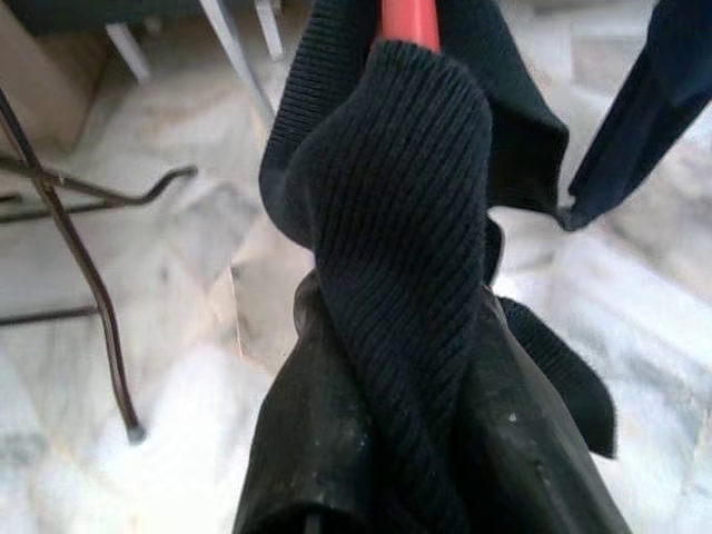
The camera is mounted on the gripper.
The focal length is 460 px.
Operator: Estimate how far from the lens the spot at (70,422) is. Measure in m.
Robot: 0.790 metres
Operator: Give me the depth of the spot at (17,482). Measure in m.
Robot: 0.749 metres
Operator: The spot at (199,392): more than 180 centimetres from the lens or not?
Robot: no
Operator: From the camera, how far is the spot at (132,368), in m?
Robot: 0.833 metres
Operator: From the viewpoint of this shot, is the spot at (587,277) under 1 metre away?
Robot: yes
